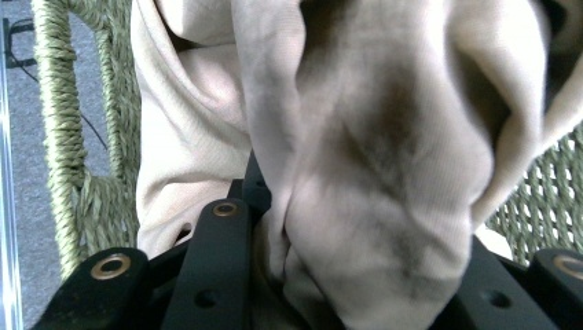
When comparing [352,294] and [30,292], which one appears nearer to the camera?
[352,294]

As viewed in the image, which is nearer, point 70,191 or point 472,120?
point 472,120

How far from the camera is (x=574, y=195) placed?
0.550 feet

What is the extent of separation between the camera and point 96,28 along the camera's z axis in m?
0.157

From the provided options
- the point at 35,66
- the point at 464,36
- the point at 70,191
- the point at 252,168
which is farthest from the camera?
the point at 35,66

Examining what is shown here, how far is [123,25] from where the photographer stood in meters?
0.192

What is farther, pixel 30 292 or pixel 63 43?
pixel 30 292

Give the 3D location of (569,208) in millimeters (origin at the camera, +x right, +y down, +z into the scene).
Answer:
(162, 25, 171)

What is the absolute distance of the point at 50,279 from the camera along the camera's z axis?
0.812m

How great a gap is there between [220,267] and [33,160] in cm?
102.1

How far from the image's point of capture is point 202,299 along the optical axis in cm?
5.5

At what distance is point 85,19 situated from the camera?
146mm

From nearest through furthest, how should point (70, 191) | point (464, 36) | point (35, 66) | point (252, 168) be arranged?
point (464, 36) < point (252, 168) < point (70, 191) < point (35, 66)

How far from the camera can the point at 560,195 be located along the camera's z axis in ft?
0.575

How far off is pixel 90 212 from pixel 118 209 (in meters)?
0.025

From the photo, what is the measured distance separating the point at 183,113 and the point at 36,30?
0.215ft

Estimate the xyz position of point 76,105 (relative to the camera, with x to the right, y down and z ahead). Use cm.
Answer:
(-9.1, -2.5, 12.5)

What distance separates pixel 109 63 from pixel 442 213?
0.182 meters

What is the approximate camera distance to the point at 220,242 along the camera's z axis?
69 mm

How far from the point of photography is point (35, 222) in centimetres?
81.2

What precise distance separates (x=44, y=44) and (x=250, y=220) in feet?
0.367

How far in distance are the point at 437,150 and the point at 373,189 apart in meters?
0.014

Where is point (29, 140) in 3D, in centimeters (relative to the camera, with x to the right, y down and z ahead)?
(-71.6, -6.5, 81.1)
